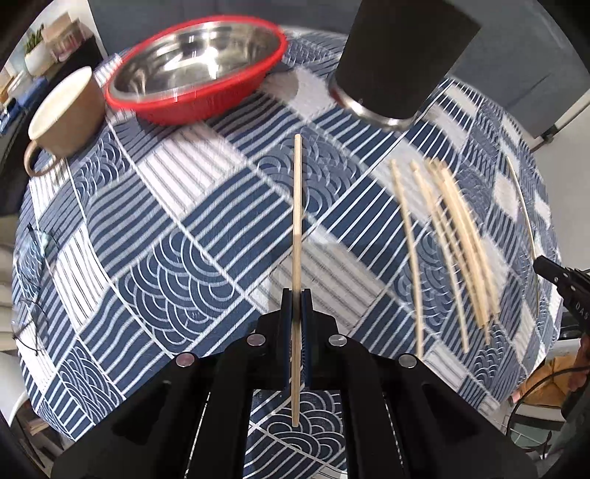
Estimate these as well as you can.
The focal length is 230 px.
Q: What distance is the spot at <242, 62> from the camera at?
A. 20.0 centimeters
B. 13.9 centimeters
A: A
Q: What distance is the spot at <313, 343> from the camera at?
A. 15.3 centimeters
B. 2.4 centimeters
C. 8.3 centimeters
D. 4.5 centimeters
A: C
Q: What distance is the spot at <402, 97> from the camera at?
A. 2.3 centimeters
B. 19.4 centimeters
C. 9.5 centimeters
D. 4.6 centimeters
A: B
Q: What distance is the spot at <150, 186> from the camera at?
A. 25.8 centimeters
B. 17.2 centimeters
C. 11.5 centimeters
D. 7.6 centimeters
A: B
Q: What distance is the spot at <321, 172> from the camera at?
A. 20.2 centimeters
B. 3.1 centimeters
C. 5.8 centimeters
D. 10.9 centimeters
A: A
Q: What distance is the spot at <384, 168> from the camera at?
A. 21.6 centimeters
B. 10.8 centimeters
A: A
